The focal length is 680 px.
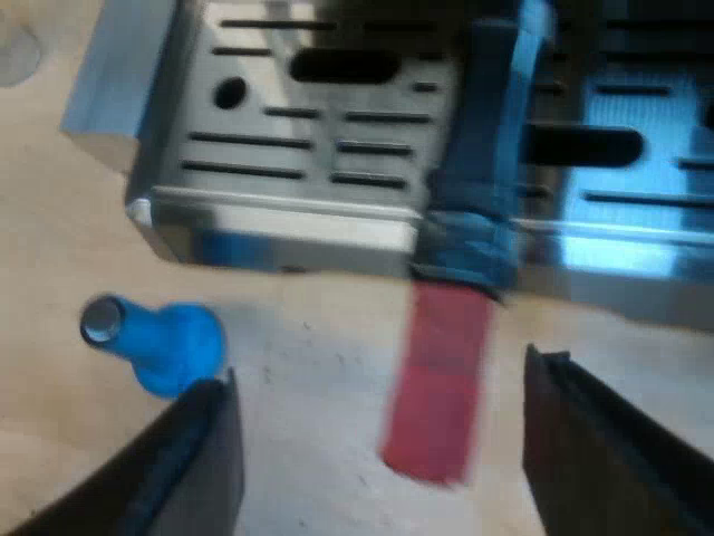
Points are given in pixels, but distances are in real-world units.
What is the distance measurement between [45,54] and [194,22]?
0.177 m

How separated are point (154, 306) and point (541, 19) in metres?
0.266

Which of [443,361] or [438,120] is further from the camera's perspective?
[438,120]

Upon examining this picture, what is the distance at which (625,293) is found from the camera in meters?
0.278

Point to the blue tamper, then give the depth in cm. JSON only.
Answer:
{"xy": [162, 341], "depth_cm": 32.3}

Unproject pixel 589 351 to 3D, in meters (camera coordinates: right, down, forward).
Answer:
(0.100, 0.032, 0.307)

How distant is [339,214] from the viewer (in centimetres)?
30.2

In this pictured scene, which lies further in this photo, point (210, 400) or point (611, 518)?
point (210, 400)

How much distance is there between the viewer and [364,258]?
309mm

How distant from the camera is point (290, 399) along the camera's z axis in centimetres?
33.9

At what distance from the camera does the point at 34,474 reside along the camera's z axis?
367mm

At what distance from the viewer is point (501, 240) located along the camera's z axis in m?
0.173

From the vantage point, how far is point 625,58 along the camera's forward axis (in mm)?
285

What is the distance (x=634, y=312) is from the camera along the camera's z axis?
0.952 ft

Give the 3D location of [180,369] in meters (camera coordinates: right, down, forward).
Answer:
(-0.092, 0.044, 0.336)

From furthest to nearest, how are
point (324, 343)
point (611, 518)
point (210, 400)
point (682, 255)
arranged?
point (324, 343)
point (682, 255)
point (210, 400)
point (611, 518)

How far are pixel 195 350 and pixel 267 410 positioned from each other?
0.047 m

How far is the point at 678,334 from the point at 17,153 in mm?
408
